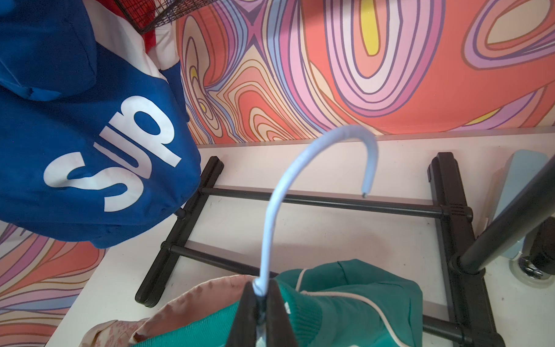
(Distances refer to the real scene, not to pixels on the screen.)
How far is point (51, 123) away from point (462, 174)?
2.142ft

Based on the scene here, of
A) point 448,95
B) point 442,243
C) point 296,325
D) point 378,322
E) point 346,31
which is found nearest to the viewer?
point 296,325

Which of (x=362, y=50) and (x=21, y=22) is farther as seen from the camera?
(x=362, y=50)

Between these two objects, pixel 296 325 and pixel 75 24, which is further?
pixel 75 24

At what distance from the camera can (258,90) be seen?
0.55 m

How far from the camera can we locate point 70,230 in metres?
0.29

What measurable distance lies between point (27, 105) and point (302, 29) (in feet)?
1.46

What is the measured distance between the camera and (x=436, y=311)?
1.004 ft

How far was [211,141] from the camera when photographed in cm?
76.1

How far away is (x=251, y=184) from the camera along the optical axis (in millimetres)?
563

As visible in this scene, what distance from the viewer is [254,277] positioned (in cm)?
29.7

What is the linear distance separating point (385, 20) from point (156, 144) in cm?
46.6

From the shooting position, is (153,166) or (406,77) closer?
(153,166)

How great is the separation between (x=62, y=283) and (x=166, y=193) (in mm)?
511

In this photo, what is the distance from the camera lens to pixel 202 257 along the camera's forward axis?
1.415 ft

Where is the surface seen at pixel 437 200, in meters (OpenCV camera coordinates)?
(0.275, 0.045, 0.375)

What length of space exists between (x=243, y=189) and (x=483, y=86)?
21.25 inches

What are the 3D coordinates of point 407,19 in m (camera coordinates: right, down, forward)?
(0.223, -0.248, 0.373)

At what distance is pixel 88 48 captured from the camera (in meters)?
0.24

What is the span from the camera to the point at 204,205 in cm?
57.0

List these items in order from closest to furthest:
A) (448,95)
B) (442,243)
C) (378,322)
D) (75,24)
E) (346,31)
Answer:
(378,322)
(75,24)
(442,243)
(346,31)
(448,95)

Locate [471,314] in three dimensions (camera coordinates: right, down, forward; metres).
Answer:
(0.238, 0.162, 0.269)

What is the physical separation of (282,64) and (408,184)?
36.4 cm
